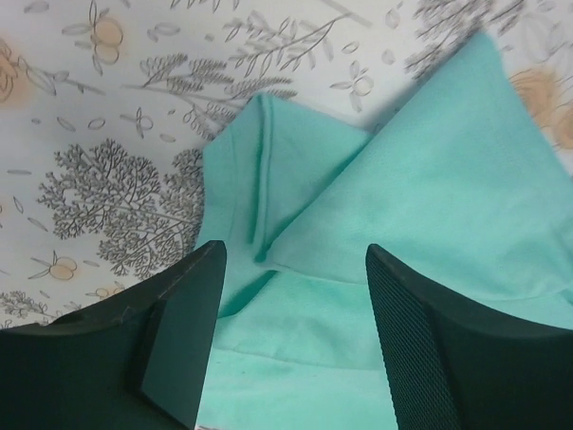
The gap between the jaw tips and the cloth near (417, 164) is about 8 cm.
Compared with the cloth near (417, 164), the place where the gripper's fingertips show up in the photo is lower.
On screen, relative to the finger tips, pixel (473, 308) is lower.
